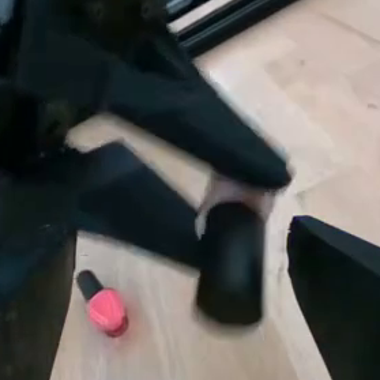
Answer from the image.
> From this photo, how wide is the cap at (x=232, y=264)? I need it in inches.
0.6 inches
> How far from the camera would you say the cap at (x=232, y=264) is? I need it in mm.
98 millimetres
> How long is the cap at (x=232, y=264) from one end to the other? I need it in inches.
1.2 inches
